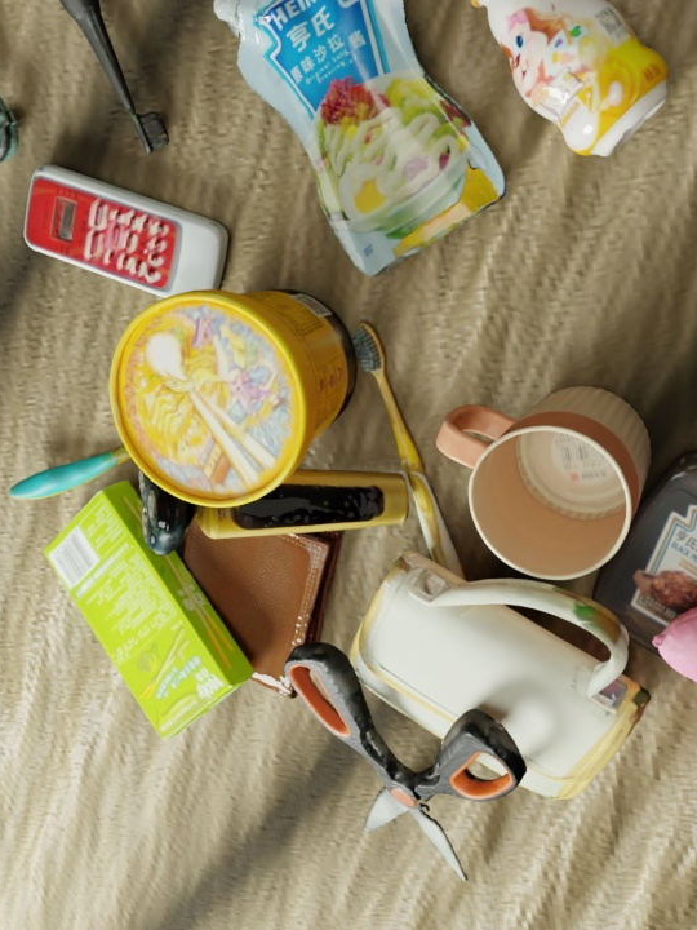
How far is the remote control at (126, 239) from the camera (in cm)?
73.8
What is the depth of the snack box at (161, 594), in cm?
78.7
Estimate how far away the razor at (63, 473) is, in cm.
78.8
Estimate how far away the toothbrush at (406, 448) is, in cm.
72.3
